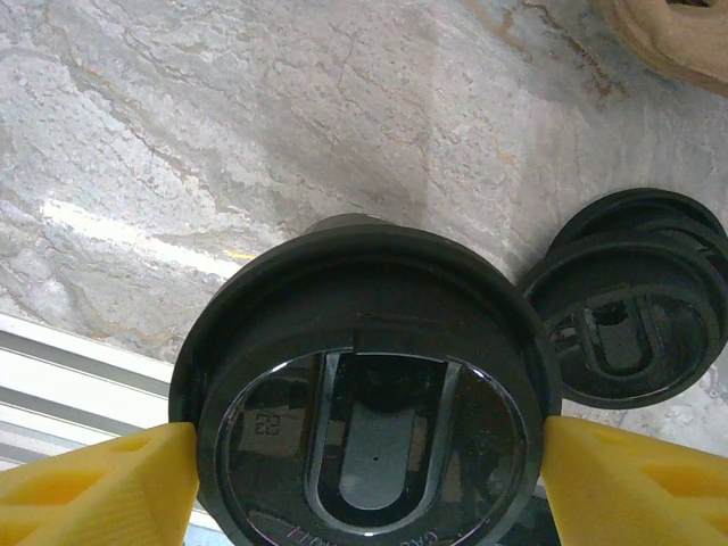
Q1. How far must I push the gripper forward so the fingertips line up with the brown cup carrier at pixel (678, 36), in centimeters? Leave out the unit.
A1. 7.5

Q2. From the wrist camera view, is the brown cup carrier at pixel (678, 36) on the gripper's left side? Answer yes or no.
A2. No.

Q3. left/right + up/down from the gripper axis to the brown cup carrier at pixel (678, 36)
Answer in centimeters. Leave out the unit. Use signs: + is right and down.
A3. 9.0, -7.9

